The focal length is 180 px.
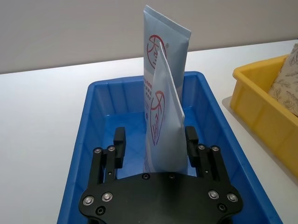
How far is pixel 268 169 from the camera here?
25.4 cm

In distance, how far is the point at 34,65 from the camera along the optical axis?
43.3 centimetres

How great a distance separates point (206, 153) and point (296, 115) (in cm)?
23.9

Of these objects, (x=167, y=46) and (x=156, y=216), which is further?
(x=167, y=46)

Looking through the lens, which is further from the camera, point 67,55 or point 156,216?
point 67,55

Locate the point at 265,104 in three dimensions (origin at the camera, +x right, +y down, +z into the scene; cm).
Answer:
(16.1, -1.1, 25.1)

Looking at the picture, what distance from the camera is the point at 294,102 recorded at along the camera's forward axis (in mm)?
287

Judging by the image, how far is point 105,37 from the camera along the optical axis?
425mm

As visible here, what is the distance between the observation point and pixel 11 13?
0.35 meters

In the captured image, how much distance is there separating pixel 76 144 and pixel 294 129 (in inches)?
10.45

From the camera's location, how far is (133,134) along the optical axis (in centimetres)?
30.7

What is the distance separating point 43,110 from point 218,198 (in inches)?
13.95

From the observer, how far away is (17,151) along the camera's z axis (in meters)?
0.29

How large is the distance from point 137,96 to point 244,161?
0.19 metres

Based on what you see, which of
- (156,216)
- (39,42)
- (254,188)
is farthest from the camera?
(39,42)

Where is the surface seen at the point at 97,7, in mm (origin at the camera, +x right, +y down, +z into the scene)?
(-107, -218, 378)

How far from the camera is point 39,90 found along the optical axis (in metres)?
0.40

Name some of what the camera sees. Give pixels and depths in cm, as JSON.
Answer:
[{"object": "blue bin", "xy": [91, 121], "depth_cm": 26.5}]
